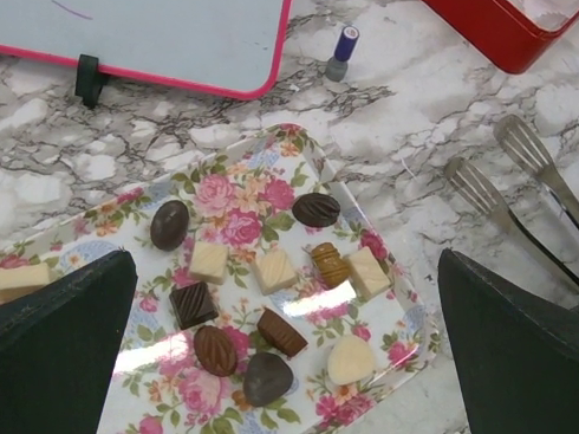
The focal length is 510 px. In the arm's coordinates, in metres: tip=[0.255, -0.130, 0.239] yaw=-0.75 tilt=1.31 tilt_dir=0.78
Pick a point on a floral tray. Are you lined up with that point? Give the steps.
Floral tray: pixel (153, 427)
Spot straight below the gripper: (239, 359)
Gap right in the image ≈ -0.052 m
Gap up in the image ≈ -0.042 m
Image right, in the arm's axes = (cos(yaw), sin(yaw)) = (cos(-0.75), sin(-0.75)) = (0.732, -0.682)
Image up, in the arm's axes = (-sin(yaw), cos(yaw)) = (0.682, 0.732)
Move = gap right × image right + gap up × image up = -0.052 × (0.732, -0.682) + (-0.042) × (0.682, 0.732) = (-0.067, 0.005) m
New position = tip + move = (0.255, -0.130) + (-0.067, 0.005) = (0.188, -0.125) m
Length of the move = √((-0.067)² + 0.005²) = 0.067 m
Lined up (within 0.02 m)? 0.067 ≥ 0.02, so no
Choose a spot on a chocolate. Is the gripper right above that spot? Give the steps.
Chocolate: pixel (215, 349)
Spot straight below the gripper: (239, 359)
Gap right in the image ≈ -0.017 m
Gap up in the image ≈ 0.005 m
Image right, in the arm's axes = (cos(yaw), sin(yaw)) = (cos(-0.75), sin(-0.75)) = (0.732, -0.682)
Image up, in the arm's axes = (-sin(yaw), cos(yaw)) = (0.682, 0.732)
Move = gap right × image right + gap up × image up = -0.017 × (0.732, -0.682) + 0.005 × (0.682, 0.732) = (-0.009, 0.015) m
New position = tip + move = (0.255, -0.130) + (-0.009, 0.015) = (0.246, -0.115) m
Length of the move = √((-0.009)² + 0.015²) = 0.017 m
Lined up (within 0.02 m)? 0.017 < 0.02, so yes
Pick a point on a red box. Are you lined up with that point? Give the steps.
Red box: pixel (456, 2)
Spot straight below the gripper: (239, 359)
Gap right in the image ≈ 0.186 m
Gap up in the image ≈ 0.325 m
Image right, in the arm's axes = (cos(yaw), sin(yaw)) = (cos(-0.75), sin(-0.75)) = (0.732, -0.682)
Image up, in the arm's axes = (-sin(yaw), cos(yaw)) = (0.682, 0.732)
Move = gap right × image right + gap up × image up = 0.186 × (0.732, -0.682) + 0.325 × (0.682, 0.732) = (0.358, 0.111) m
New position = tip + move = (0.255, -0.130) + (0.358, 0.111) = (0.613, -0.019) m
Length of the move = √(0.358² + 0.111²) = 0.375 m
Lined up (within 0.02 m)? 0.375 ≥ 0.02, so no
